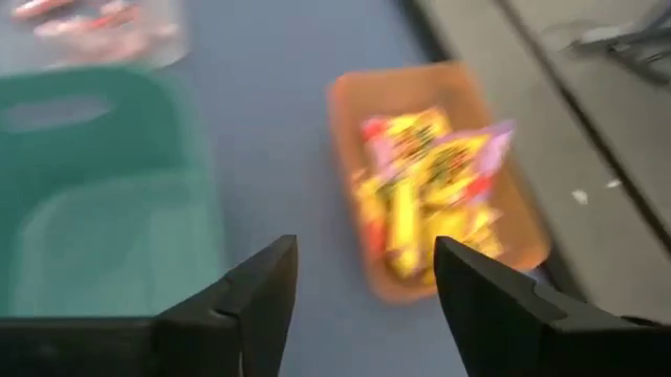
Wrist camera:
> in the picture how much farther away the spot at (591, 134) is than the spot at (55, 163)
[A] 211 cm
[B] 120 cm
[B] 120 cm
> Please compute the straight-line distance between the spot at (210, 272) and the spot at (337, 346).
[A] 50 cm
[B] 31 cm
[C] 19 cm
[D] 11 cm
[D] 11 cm
> Quick one: depth of the spot at (241, 260)?
[A] 28 cm
[B] 13 cm
[C] 128 cm
[D] 60 cm
[A] 28 cm
> what depth is the spot at (645, 62) at
[A] 156 cm
[B] 307 cm
[A] 156 cm
